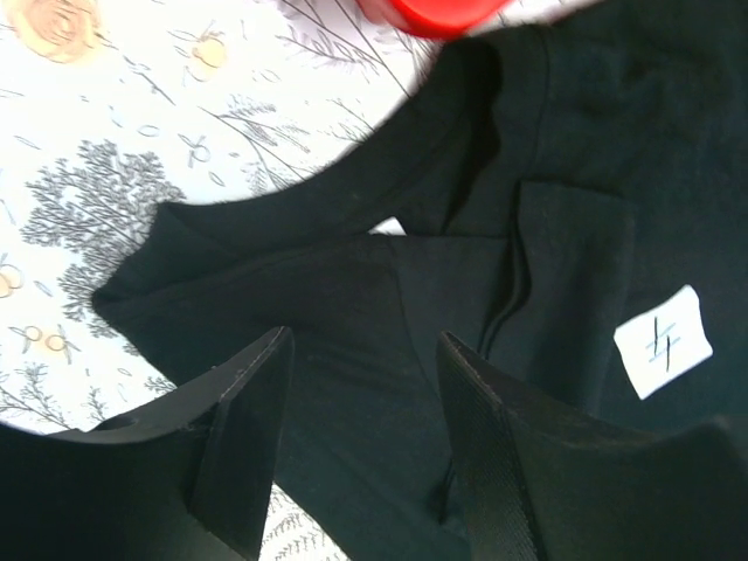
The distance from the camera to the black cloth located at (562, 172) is 205mm.
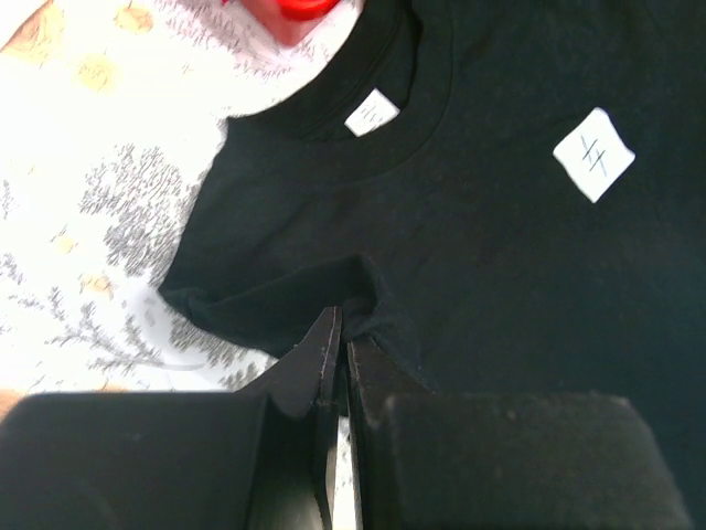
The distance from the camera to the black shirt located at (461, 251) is 290mm.
